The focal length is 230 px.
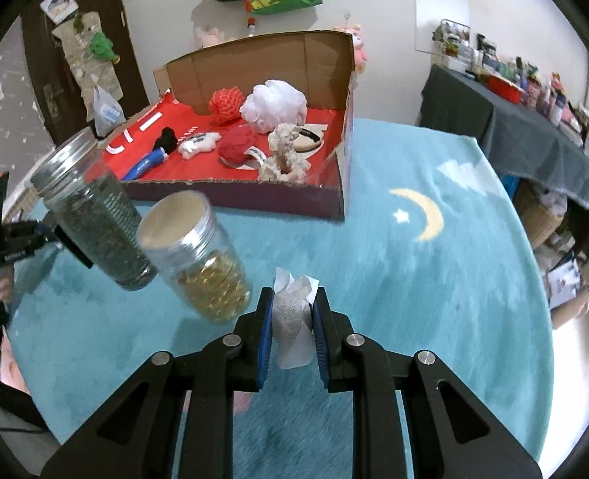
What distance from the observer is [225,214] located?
20.7cm

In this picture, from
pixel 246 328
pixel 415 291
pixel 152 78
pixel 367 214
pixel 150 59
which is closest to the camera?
pixel 246 328

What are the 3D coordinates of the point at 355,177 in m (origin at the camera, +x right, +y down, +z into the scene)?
(0.062, -0.063, 0.227)

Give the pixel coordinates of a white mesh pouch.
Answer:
(294, 320)

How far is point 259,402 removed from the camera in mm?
108

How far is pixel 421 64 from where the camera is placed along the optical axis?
0.780m

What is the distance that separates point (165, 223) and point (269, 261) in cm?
8.9

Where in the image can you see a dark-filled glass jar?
(96, 213)

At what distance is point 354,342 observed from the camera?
76 millimetres

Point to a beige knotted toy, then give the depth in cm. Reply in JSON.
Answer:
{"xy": [287, 154], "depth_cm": 20.6}

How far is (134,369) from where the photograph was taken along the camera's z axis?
4.66 inches

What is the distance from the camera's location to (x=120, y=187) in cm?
13.1

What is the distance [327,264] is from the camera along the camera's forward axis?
165mm

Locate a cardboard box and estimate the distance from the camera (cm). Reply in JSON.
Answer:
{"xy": [255, 57], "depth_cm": 29.4}

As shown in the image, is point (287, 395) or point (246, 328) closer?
point (246, 328)

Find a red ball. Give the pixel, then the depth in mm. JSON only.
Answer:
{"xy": [236, 147], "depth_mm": 232}

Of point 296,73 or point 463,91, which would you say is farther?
point 463,91

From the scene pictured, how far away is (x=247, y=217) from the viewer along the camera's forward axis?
202 millimetres

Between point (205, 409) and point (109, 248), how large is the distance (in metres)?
0.139

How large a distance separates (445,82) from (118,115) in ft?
5.462

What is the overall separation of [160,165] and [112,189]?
190 millimetres

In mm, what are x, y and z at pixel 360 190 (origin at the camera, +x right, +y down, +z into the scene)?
(63, -46, 213)

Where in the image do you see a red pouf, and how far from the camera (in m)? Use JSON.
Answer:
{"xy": [227, 101], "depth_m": 0.299}
